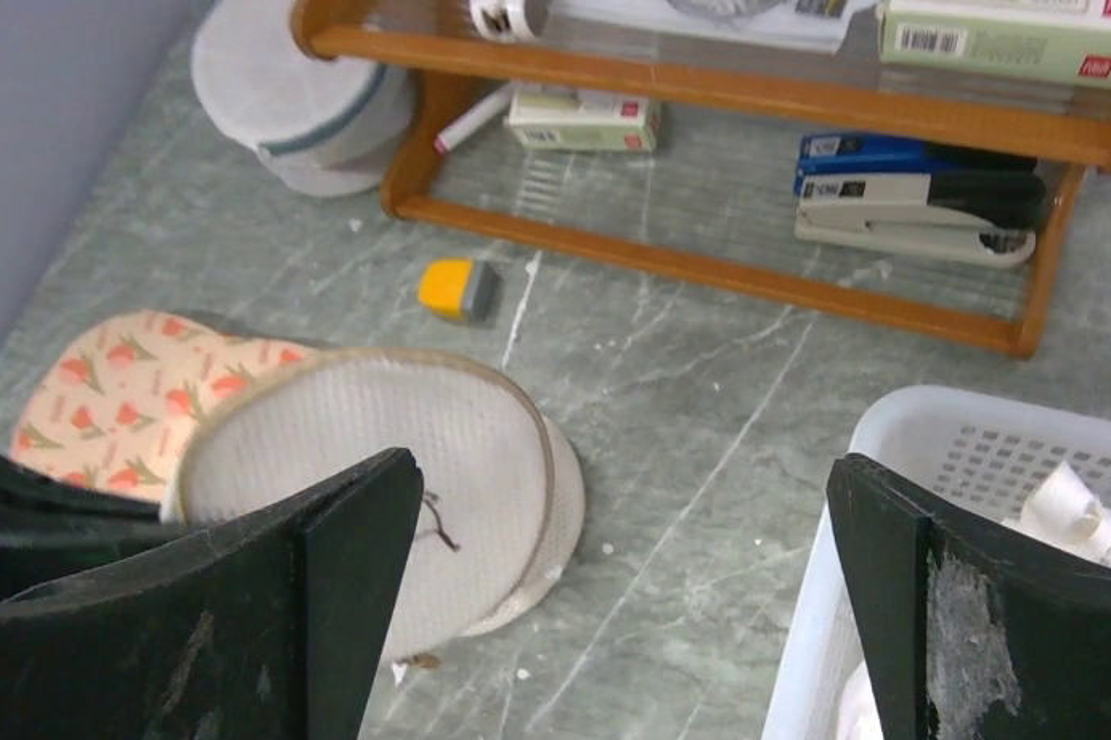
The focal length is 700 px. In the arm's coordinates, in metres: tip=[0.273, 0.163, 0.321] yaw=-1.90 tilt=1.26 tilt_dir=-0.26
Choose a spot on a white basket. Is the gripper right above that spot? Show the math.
White basket: pixel (975, 445)
Where the gripper would land: (751, 598)
Offset right in the image: about 0.125 m
Offset up in the image: about 0.065 m
Image right, in the arm's axes = (cos(yaw), sin(yaw)) = (cos(-1.90), sin(-1.90)) = (-0.323, -0.946)
Image up, in the arm's axes = (-sin(yaw), cos(yaw)) = (0.946, -0.323)
Move = offset right * image right + offset up * image up = 0.125 * (-0.323, -0.946) + 0.065 * (0.946, -0.323) = (0.021, -0.139) m
Target = tip + move = (0.273, 0.163) + (0.021, -0.139) = (0.294, 0.024) m
Distance to move = sqrt(0.021^2 + (-0.139)^2) = 0.141 m
Lined up (within 0.02 m)? 0.141 >= 0.02, so no
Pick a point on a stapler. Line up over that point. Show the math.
Stapler: pixel (946, 215)
Where the gripper would land: (751, 598)
Offset right in the image: about 0.138 m
Offset up in the image: about 0.219 m
Image right, in the arm's axes = (cos(yaw), sin(yaw)) = (cos(-1.90), sin(-1.90)) = (-0.323, -0.946)
Image up, in the arm's axes = (-sin(yaw), cos(yaw)) = (0.946, -0.323)
Move = offset right * image right + offset up * image up = 0.138 * (-0.323, -0.946) + 0.219 * (0.946, -0.323) = (0.163, -0.201) m
Target = tip + move = (0.273, 0.163) + (0.163, -0.201) = (0.436, -0.038) m
Distance to move = sqrt(0.163^2 + (-0.201)^2) = 0.259 m
Lined up before moving (within 0.02 m)? 0.259 >= 0.02, so no
